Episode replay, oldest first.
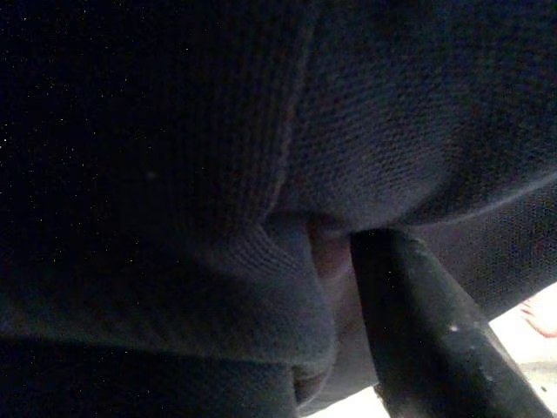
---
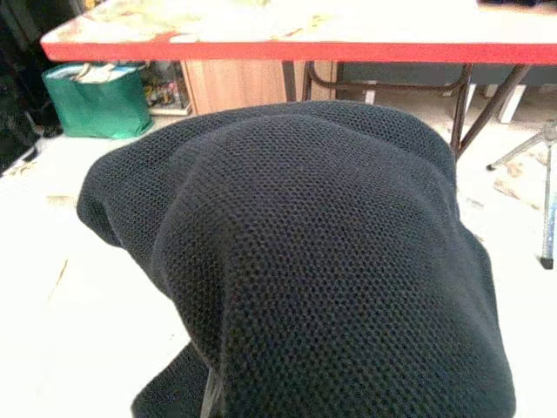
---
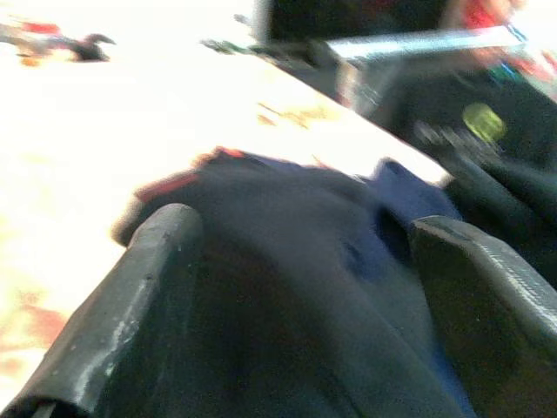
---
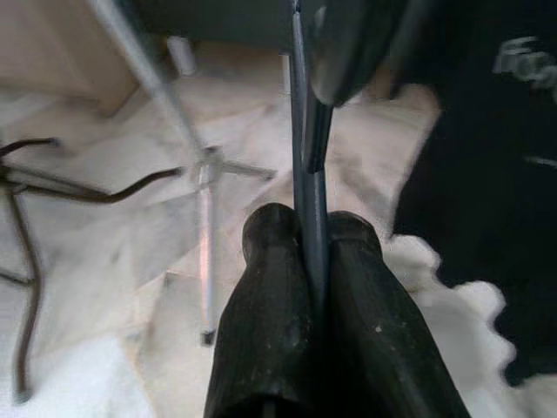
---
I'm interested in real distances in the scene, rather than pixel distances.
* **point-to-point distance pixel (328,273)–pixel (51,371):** 89.9 centimetres
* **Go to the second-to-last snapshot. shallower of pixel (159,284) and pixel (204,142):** pixel (159,284)
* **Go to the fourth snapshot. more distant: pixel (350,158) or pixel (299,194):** pixel (350,158)
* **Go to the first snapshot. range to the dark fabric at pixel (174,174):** 5.8 centimetres
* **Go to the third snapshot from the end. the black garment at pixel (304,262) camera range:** 5.9 centimetres
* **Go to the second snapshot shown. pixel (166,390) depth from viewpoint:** 9.4 centimetres
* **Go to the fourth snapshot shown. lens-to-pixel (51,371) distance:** 74.8 centimetres
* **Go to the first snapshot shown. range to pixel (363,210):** 6.2 centimetres
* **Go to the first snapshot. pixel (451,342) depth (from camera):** 5.6 centimetres
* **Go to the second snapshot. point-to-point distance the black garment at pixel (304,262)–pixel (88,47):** 42.2 centimetres
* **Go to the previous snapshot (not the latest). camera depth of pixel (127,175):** 34.6 centimetres
